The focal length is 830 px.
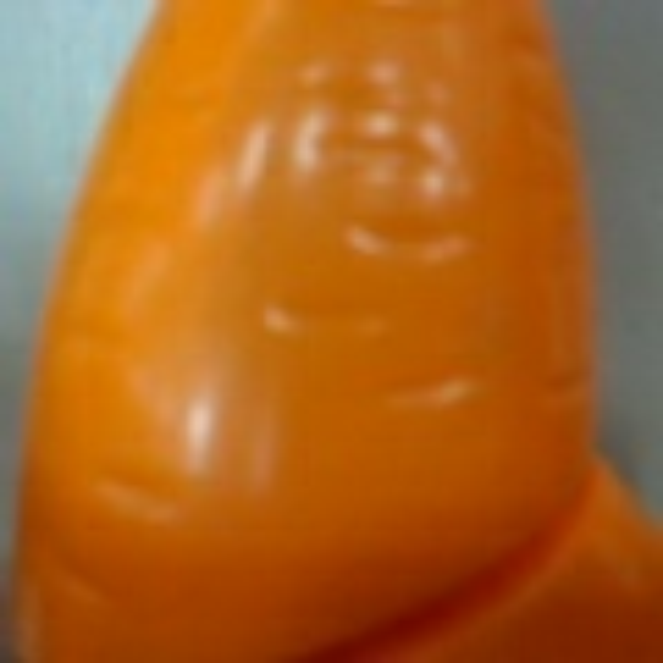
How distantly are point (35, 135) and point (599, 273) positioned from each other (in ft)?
0.151

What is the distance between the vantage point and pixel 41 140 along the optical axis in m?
0.066

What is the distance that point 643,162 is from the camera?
0.219ft

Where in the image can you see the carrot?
(334, 334)

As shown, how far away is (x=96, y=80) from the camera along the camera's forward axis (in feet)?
0.216

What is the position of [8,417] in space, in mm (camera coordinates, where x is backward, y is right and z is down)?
(-72, -30, 5)

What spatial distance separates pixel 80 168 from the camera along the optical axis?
6.7 centimetres

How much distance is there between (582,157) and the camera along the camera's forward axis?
67 mm

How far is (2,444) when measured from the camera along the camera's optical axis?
0.237ft

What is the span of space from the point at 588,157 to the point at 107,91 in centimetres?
3.8

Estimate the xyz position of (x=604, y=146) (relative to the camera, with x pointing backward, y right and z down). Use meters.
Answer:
(-0.066, 0.019, -0.017)

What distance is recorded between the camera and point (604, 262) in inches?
2.72

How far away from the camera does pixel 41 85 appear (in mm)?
65

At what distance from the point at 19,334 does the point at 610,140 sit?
0.050 meters
